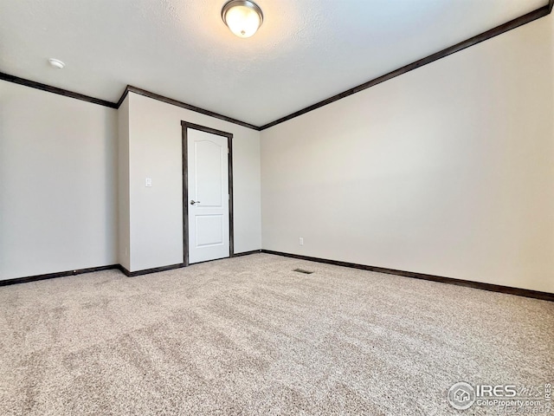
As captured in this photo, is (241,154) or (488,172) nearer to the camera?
(488,172)

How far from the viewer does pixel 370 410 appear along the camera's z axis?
0.95 meters

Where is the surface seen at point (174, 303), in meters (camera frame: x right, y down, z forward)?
(-0.90, 0.84, 2.10)

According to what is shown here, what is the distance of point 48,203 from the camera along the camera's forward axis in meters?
3.05

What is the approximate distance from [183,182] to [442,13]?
3509 mm

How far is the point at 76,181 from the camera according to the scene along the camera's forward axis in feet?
10.7

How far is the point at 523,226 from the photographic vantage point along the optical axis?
214 cm

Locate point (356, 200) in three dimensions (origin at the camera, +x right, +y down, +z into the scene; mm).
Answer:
(1105, -103, 3332)

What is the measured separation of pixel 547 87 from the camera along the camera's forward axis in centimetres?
204

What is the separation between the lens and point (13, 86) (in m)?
2.86

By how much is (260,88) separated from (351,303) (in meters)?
2.89

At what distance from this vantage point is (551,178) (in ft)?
6.62

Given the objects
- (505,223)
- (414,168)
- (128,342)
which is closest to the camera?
(128,342)

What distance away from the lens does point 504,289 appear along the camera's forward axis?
7.30 feet

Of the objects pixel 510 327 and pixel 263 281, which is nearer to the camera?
pixel 510 327

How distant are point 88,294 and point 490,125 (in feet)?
14.1

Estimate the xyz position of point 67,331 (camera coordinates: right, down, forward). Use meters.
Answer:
(-1.42, 0.84, 1.62)

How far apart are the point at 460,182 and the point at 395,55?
5.09 ft

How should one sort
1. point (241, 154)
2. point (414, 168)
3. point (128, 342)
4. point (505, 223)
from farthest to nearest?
point (241, 154), point (414, 168), point (505, 223), point (128, 342)

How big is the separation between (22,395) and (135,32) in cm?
270

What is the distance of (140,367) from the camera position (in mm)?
1231

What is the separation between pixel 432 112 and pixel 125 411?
344 centimetres
